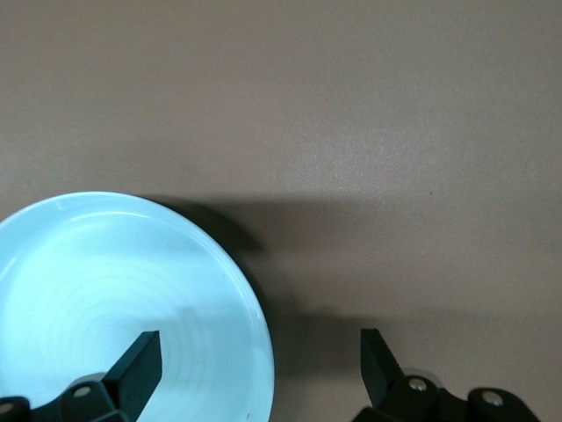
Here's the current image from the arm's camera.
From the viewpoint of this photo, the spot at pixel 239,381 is 19 cm away.
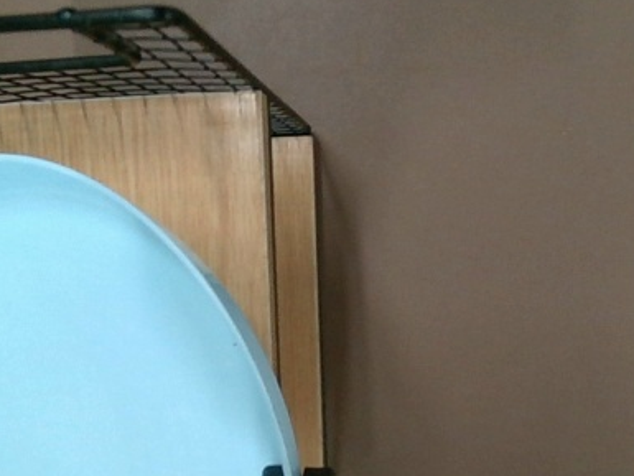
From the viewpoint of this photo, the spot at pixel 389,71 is 40 cm away.
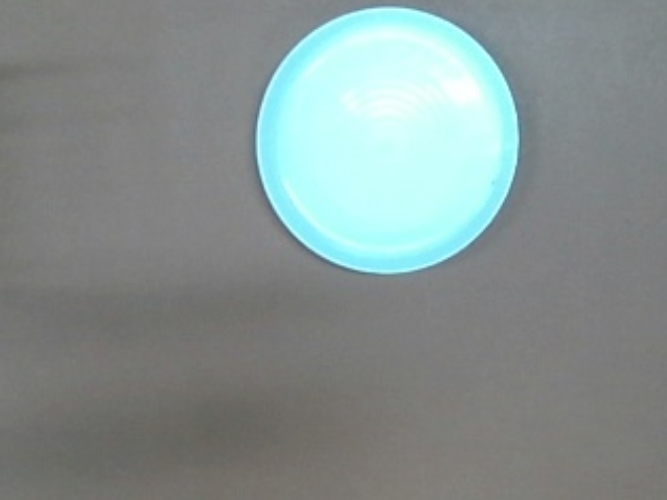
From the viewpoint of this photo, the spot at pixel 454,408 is 62 cm away.
